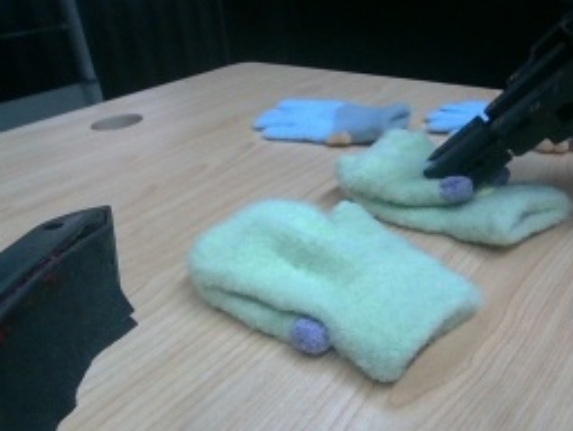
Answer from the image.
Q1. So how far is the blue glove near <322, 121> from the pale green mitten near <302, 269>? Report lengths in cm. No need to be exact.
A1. My estimate is 22 centimeters.

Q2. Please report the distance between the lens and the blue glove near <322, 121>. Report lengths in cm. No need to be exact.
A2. Close to 39 centimeters.

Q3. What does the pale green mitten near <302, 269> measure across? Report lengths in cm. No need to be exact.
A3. Best guess: 11 centimeters.

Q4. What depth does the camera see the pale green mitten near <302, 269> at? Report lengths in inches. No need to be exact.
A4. The depth is 8 inches.

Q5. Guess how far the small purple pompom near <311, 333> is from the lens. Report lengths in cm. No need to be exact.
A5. 18 centimeters or so.

